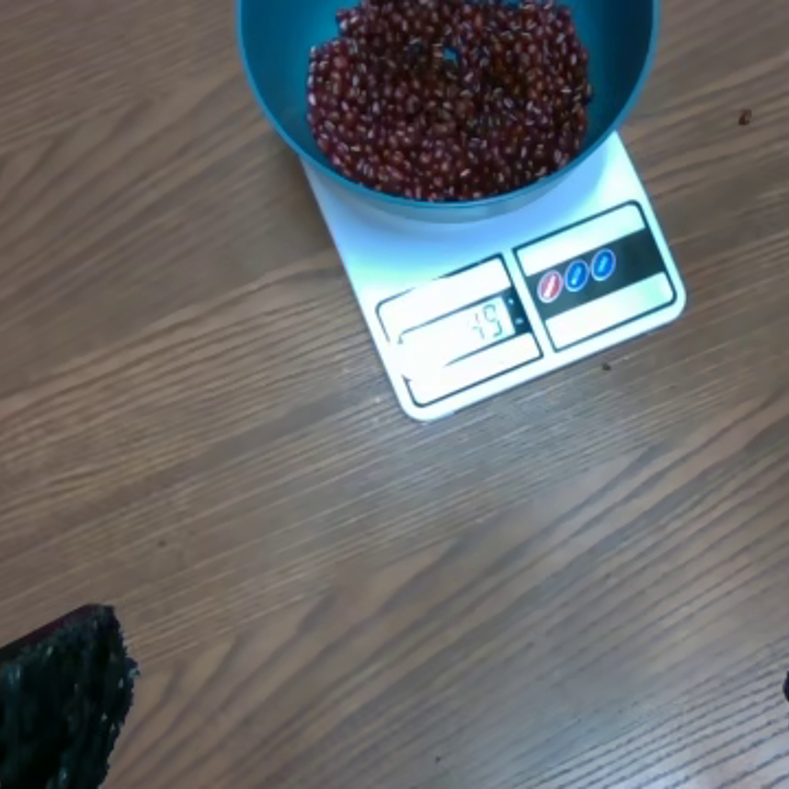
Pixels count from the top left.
(1) What left/right and up/down correction puts the deep blue bowl near (625, 88) dead ahead of the jaws, in m? Number only. Count right and down as positive.
Solution: (0.061, -0.057)
(2) Estimate how far the small white kitchen scale near (362, 253) sits to the left or right of the gripper tips. (in m) Number only. Positive means right.
Solution: -0.057
(3) Project the fingertip-to-deep blue bowl near (625, 88) vector onto the approach axis: how long is it, in m? Number only.
Solution: 0.250
